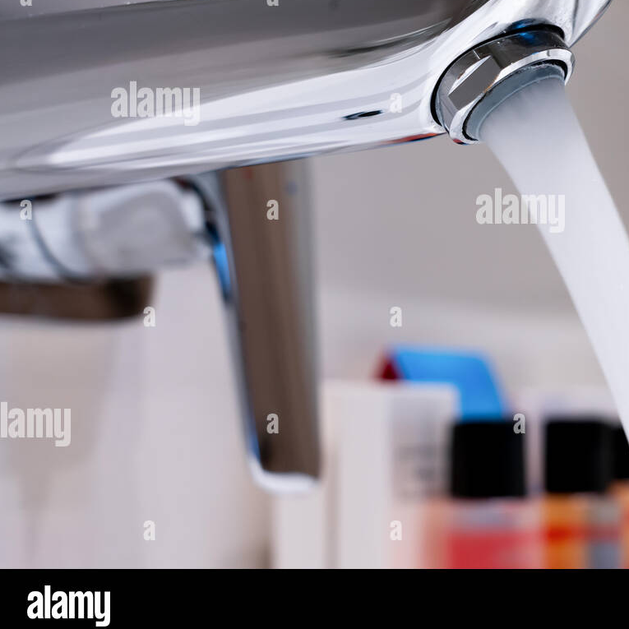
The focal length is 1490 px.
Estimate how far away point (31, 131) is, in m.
0.278
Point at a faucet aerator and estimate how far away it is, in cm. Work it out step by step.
Pixel: (496, 77)
Endpoints: (435, 117), (560, 36)
Span in pixels = sqrt((560 - 435)^2 + (117 - 36)^2) = 149 px
True span: about 2.7 cm
Depth = focal length * true span / span in pixels = 1490 * 2.7 / 149 = 27.0 cm
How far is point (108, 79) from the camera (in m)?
0.273
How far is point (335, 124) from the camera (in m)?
0.273
